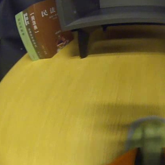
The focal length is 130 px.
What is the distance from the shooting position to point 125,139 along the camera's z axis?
182 mm

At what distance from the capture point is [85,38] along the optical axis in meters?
0.407

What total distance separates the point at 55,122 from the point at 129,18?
0.313 metres

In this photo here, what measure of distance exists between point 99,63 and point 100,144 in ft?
0.825

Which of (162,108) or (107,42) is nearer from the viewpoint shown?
(162,108)

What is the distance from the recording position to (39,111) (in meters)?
0.317

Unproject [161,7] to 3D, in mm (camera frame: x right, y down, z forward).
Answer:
(254, -365, 378)

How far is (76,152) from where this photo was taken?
0.659 ft

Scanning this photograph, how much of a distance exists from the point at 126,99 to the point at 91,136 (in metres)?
0.105

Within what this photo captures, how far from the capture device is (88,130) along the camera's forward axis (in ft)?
0.736

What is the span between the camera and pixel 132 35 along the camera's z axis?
0.474 metres

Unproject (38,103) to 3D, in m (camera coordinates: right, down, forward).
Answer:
(-0.125, 0.055, 0.340)

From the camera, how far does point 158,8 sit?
357 millimetres

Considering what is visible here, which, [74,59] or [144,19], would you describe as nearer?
[144,19]

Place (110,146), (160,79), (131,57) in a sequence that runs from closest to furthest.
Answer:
(110,146) < (160,79) < (131,57)

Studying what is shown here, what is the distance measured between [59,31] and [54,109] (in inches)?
14.97

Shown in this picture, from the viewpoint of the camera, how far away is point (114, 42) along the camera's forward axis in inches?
17.89

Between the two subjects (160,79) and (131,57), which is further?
(131,57)

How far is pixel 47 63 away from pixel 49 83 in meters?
0.150

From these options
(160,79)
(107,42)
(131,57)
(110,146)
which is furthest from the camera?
(107,42)

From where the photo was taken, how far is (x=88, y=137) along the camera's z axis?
0.213m

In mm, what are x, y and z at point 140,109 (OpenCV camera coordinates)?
(102, 55, 213)

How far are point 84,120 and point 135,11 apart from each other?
0.381m
